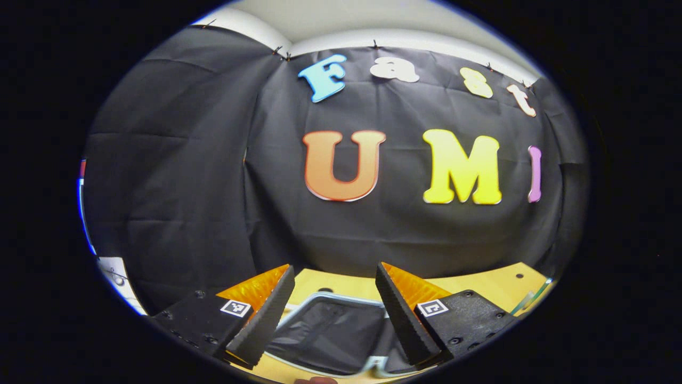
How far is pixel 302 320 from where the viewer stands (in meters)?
0.29

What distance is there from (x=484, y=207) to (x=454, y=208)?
0.15 m

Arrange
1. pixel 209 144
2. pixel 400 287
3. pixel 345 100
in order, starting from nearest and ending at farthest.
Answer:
pixel 400 287 < pixel 209 144 < pixel 345 100

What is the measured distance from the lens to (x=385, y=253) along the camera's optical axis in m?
0.59

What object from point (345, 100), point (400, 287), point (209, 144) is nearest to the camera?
point (400, 287)

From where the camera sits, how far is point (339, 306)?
35.9cm

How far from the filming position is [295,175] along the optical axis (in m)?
0.66

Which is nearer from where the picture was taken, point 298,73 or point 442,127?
point 442,127

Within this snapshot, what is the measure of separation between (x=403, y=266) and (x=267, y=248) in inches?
22.66

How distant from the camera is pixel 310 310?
0.34 metres

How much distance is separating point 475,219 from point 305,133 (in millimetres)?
803

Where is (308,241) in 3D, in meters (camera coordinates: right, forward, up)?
(-0.120, 0.645, -0.208)

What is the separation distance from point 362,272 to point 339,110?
0.76 m

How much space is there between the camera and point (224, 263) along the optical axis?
20.89 inches

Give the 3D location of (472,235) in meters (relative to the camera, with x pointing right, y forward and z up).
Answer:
(0.525, 0.502, -0.178)

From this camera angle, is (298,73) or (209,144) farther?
(298,73)

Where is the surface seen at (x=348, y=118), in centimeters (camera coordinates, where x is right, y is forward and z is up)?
(3.7, 62.7, 35.7)

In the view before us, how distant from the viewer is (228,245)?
55.9 cm

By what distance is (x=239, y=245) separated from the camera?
0.60 meters

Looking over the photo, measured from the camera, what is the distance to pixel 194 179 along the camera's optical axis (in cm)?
45.8

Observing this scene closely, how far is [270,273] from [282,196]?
0.56m

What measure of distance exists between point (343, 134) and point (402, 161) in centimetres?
25.7
